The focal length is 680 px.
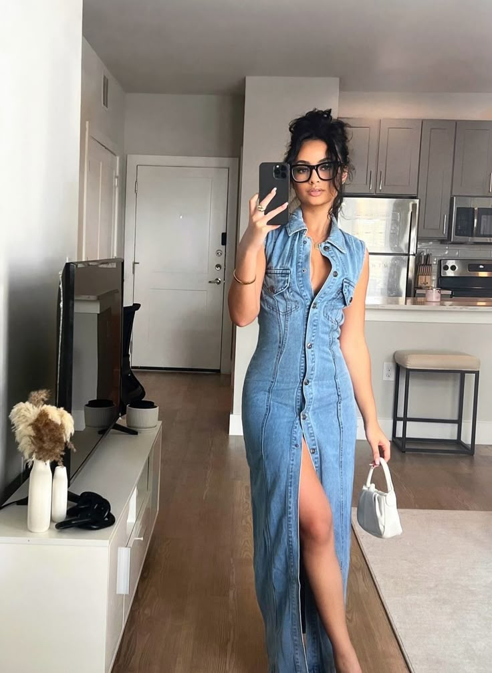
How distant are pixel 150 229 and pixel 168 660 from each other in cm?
501

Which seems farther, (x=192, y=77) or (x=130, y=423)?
(x=192, y=77)

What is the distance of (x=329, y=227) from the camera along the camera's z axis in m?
1.66

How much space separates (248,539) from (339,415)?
133 cm

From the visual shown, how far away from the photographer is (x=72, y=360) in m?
1.69

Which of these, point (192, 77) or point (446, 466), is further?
point (192, 77)

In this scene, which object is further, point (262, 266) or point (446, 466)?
point (446, 466)

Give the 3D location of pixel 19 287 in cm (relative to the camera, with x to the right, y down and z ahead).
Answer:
(-62, -13, 187)

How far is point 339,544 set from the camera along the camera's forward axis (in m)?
1.68

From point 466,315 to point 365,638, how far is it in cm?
274

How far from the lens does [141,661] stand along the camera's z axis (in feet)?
6.17

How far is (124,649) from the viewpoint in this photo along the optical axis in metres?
1.93

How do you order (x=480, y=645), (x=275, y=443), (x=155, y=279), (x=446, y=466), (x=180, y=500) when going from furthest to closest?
(x=155, y=279), (x=446, y=466), (x=180, y=500), (x=480, y=645), (x=275, y=443)

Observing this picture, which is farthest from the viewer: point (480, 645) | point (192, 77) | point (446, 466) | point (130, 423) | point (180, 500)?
point (192, 77)

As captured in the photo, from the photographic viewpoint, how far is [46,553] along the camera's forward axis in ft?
4.93

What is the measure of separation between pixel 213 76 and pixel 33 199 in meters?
3.90

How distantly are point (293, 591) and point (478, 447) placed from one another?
123 inches

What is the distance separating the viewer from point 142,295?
21.5 ft

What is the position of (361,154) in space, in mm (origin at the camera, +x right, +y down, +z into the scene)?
(1000, -1574, 5922)

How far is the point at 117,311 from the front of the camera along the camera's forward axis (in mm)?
2477

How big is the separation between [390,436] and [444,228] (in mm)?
2371

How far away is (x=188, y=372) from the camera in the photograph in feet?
21.6

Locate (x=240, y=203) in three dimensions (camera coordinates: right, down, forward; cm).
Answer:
(-4, -96, 496)
